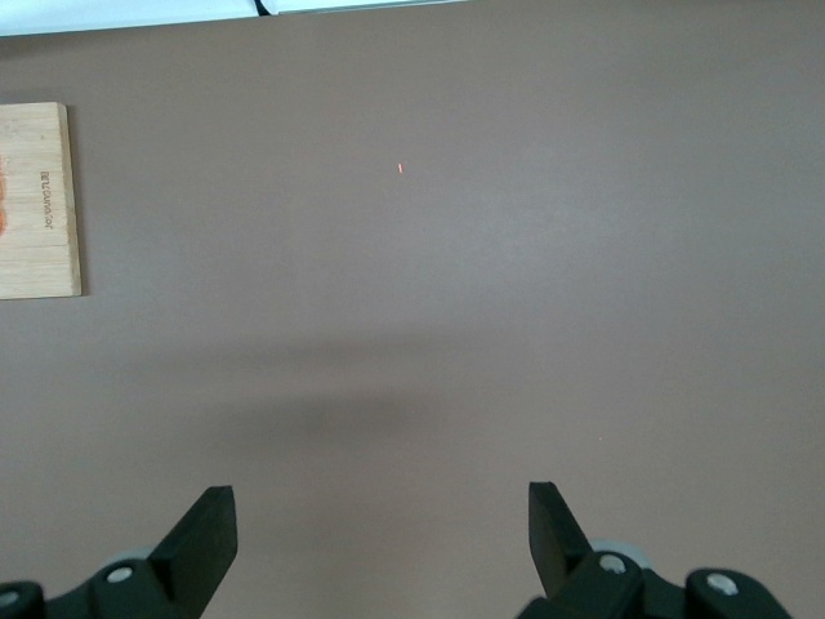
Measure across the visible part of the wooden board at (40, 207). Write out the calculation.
Physical size ≈ 23.7 cm
Edges: (40, 103), (40, 297)
Apparent size = 297 − 103 = 194 px
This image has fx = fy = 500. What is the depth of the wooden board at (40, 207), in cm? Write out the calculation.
Distance from the camera = focal length × physical size ÷ apparent size = 500 × 23.7 ÷ 194 = 61.1 cm
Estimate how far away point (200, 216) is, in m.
0.62
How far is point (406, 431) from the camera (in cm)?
62.4
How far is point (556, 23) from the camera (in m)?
0.59
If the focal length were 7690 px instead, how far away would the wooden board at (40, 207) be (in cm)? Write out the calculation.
Distance from the camera = focal length × physical size ÷ apparent size = 7690 × 23.7 ÷ 194 = 939.4 cm
